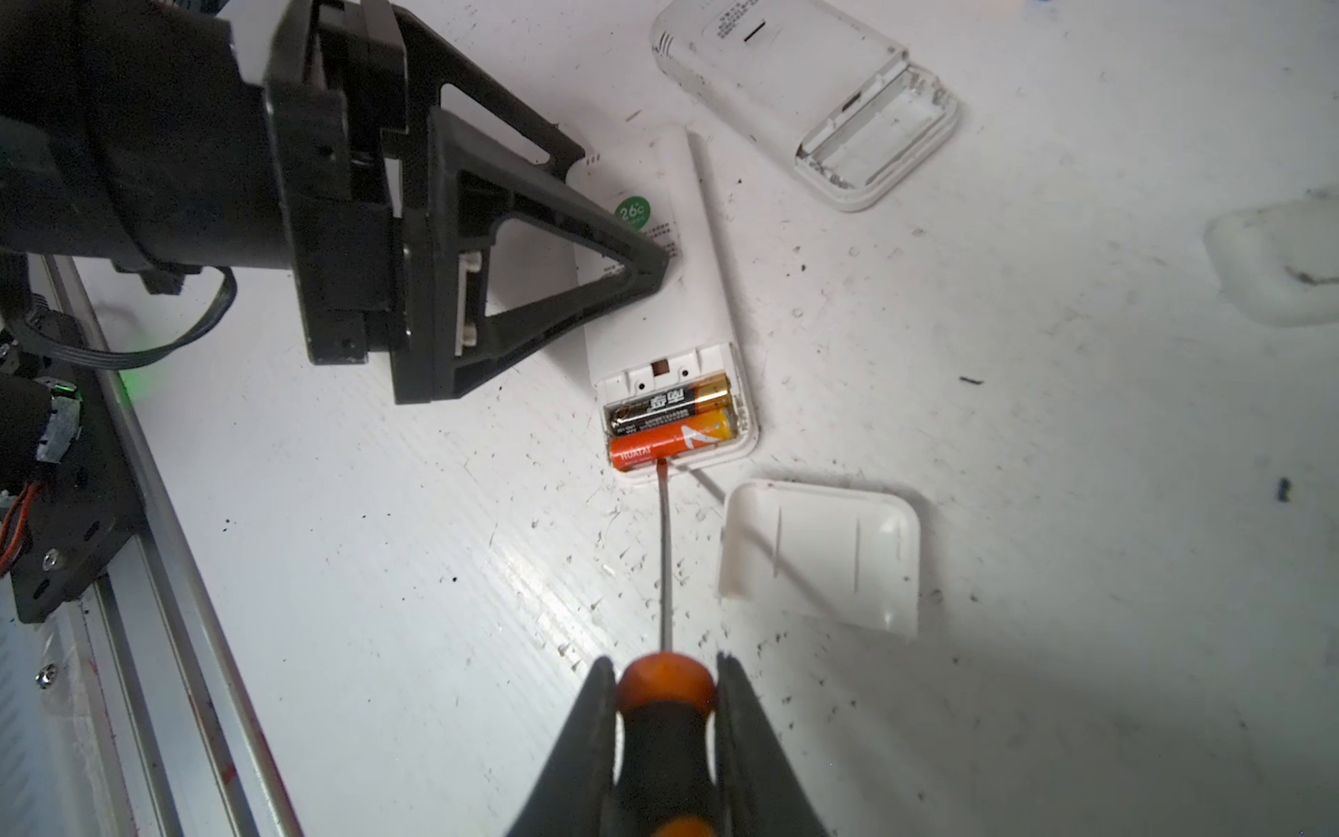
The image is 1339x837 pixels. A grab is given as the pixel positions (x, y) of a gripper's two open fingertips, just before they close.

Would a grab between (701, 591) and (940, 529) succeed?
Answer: Yes

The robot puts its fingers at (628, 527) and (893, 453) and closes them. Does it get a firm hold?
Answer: No

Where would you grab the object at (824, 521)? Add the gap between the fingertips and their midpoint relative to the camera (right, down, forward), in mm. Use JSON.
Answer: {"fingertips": [[696, 526], [950, 552]], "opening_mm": 74, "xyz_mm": [44, 36, 144]}

